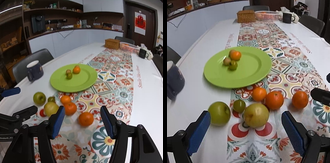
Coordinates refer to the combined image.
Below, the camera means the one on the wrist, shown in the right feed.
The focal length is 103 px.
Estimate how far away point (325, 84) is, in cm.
25.6
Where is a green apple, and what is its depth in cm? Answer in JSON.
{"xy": [219, 113], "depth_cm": 18.1}
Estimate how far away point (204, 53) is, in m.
0.44
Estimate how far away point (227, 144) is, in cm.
17.5
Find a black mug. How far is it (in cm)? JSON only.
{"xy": [287, 17], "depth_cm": 72.0}
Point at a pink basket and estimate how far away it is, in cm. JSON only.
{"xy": [267, 15], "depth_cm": 75.3}
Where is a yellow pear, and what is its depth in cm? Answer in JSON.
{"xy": [256, 115], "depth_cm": 16.9}
